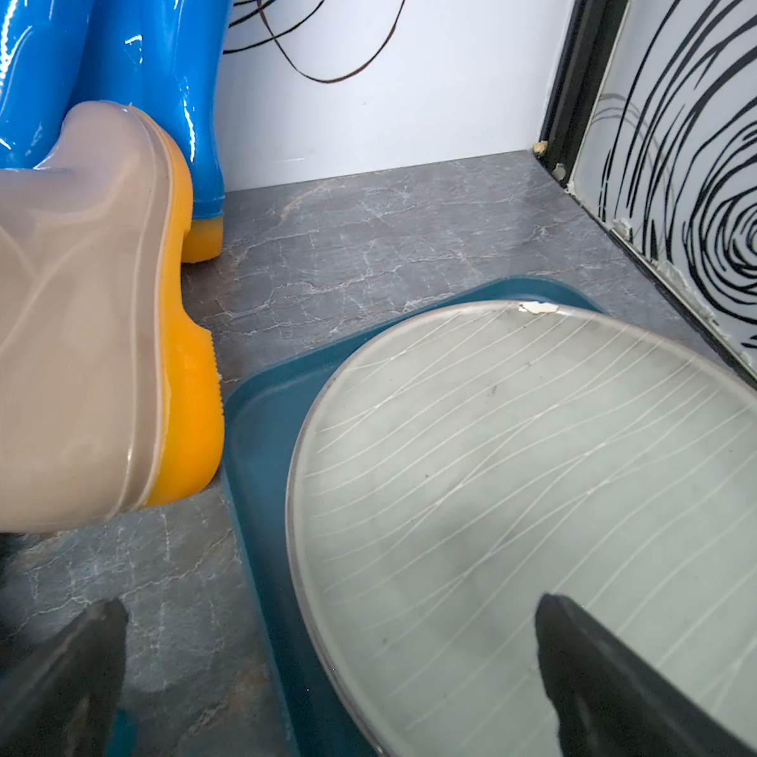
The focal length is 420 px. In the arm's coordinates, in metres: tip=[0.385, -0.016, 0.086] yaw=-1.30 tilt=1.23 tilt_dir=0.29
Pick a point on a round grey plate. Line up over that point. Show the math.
Round grey plate: pixel (590, 491)
Where the gripper would land: (341, 665)
Offset right in the image ~ 0.101 m
Offset up in the image ~ 0.059 m
Image right, in the arm's axes = (cos(yaw), sin(yaw)) = (cos(-1.30), sin(-1.30)) = (0.267, -0.964)
Image up, in the arm's axes = (-sin(yaw), cos(yaw)) = (0.964, 0.267)
Move = offset right * image right + offset up * image up = 0.101 * (0.267, -0.964) + 0.059 * (0.964, 0.267) = (0.084, -0.082) m
New position = tip + move = (0.385, -0.016) + (0.084, -0.082) = (0.469, -0.098) m
Length of the move = sqrt(0.084**2 + (-0.082)**2) = 0.117 m
Lined up to begin with (within 0.02 m)? 0.117 >= 0.02, so no
